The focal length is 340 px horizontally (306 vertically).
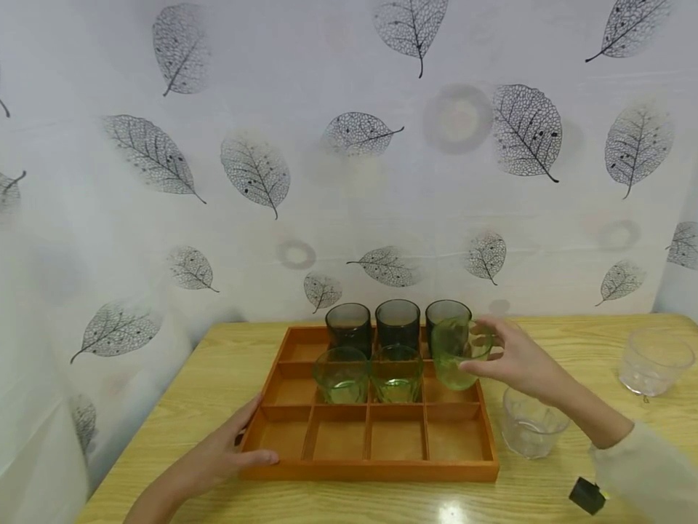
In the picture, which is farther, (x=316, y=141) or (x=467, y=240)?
(x=467, y=240)

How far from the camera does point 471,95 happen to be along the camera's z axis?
1.514 feet

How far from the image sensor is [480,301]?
0.67 metres

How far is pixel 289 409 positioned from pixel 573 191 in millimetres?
600

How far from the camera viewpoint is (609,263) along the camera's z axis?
1.914 feet

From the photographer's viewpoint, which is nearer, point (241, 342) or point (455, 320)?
point (455, 320)

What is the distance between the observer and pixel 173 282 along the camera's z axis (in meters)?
0.71

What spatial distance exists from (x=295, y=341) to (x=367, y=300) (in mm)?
166

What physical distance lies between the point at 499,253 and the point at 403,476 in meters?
0.42

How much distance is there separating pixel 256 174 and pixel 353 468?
48.5 centimetres

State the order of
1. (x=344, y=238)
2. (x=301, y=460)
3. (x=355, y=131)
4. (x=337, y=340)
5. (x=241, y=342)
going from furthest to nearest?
(x=241, y=342)
(x=344, y=238)
(x=337, y=340)
(x=355, y=131)
(x=301, y=460)

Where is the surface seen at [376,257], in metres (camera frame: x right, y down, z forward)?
(0.053, -0.009, 0.645)

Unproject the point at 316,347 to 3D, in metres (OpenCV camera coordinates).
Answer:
(-0.063, 0.188, 0.692)

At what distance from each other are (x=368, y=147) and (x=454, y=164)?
13.7 centimetres

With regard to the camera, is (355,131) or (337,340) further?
(337,340)

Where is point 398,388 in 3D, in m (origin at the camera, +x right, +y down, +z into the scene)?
(0.078, 0.222, 0.537)

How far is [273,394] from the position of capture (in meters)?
0.59

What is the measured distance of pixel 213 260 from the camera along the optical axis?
71.4cm

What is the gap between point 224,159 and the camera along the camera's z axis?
0.56 meters

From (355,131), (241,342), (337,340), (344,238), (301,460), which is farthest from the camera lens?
(241,342)

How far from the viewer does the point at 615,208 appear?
52.6 cm

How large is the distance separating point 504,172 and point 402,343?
1.207ft

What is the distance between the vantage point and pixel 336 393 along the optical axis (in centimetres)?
52.3
